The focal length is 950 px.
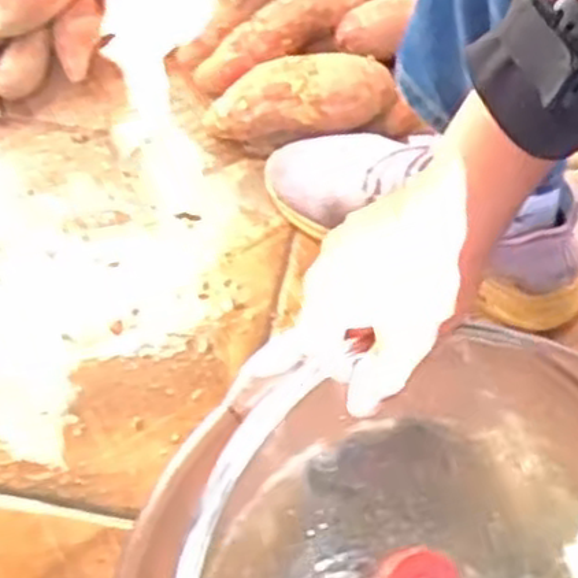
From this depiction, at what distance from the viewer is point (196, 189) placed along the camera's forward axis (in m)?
0.775

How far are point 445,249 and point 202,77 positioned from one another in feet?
1.498

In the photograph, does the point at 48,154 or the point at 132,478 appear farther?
the point at 48,154

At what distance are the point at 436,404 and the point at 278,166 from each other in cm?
25.1

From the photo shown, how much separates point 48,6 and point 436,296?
531 mm

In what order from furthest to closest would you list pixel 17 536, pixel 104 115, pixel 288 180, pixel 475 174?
pixel 104 115
pixel 288 180
pixel 17 536
pixel 475 174

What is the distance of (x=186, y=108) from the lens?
814 mm

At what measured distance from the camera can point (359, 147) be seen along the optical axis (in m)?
0.730

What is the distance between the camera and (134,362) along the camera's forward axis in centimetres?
71.1

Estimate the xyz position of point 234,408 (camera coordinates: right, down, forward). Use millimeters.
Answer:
(-29, 66, 539)

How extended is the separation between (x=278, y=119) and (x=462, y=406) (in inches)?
11.35

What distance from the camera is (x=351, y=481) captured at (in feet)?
1.959

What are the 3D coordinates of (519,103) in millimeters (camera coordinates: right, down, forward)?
(90, -72, 359)

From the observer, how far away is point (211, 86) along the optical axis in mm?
803

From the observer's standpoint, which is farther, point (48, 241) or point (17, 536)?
point (48, 241)

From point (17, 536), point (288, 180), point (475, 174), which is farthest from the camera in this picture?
point (288, 180)

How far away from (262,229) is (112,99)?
19.1cm

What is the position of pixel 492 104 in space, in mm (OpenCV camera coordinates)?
(80, -73, 366)

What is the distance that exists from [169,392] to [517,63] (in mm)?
421

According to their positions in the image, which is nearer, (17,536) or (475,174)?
(475,174)

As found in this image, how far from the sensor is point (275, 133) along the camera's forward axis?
2.525ft

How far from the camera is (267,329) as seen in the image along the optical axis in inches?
28.15

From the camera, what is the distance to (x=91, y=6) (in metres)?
0.823
